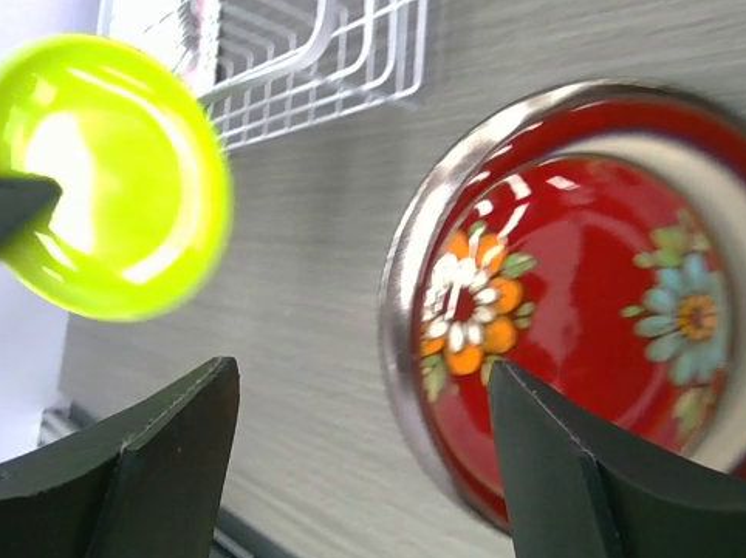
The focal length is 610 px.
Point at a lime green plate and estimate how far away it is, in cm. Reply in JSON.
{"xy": [82, 110], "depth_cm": 32.2}
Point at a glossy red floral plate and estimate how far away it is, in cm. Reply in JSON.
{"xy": [609, 240], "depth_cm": 25.9}
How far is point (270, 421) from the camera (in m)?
0.476
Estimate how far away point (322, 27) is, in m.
0.296
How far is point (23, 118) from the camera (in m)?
0.322
